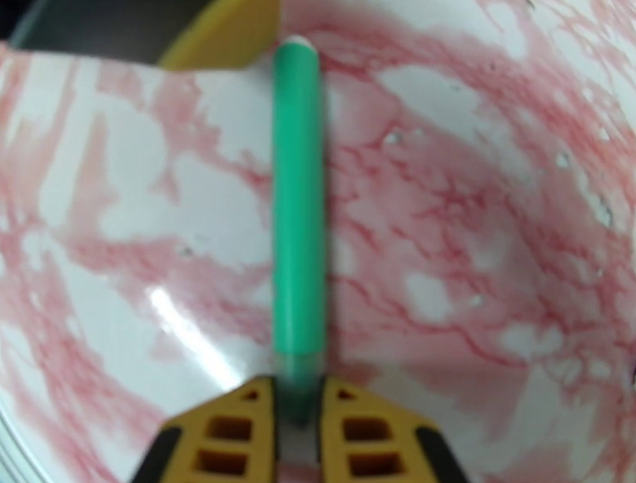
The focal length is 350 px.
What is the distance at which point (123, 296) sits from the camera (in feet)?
0.345

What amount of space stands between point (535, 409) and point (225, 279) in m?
0.121

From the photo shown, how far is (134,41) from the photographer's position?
0.158 ft

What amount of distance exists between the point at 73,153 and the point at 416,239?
141 millimetres

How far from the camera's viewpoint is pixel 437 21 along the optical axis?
0.355 ft

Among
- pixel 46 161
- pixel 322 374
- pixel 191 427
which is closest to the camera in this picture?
pixel 191 427

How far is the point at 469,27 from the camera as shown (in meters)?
0.107

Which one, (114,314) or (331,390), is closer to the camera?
(331,390)

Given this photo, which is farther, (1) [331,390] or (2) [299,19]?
(2) [299,19]

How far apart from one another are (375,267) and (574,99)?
0.114 metres

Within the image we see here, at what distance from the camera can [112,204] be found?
10.9 cm

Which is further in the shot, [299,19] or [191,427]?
[299,19]

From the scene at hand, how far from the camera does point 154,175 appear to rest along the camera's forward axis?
10.9cm

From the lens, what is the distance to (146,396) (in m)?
0.101

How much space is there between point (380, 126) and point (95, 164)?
10.9cm

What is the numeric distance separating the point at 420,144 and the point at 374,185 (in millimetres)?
21

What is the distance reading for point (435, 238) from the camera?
0.100 metres

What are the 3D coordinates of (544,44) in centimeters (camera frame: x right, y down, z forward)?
(10.4, -8.6, 10.5)

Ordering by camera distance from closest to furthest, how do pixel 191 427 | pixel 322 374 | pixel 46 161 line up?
pixel 191 427
pixel 322 374
pixel 46 161

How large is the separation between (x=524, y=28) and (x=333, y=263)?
0.134 metres

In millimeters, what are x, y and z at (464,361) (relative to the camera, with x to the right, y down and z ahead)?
(47, 38, 96)

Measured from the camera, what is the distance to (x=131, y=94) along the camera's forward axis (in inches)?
4.49

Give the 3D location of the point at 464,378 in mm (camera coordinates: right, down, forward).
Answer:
(48, 44, 95)
